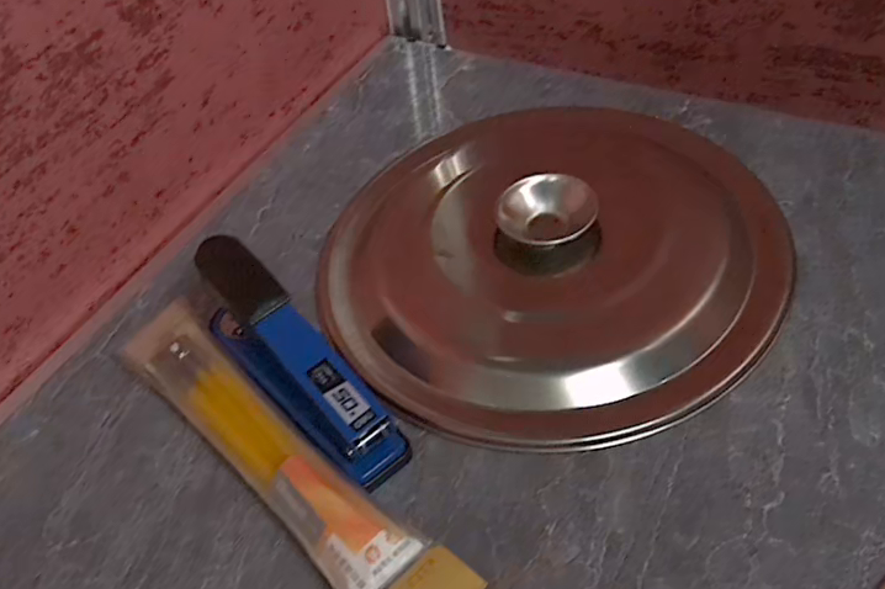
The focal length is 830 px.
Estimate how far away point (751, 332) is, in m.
0.418
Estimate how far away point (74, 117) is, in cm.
48.9
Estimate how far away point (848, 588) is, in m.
0.336
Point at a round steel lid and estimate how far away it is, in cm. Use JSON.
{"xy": [557, 269], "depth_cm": 44.9}
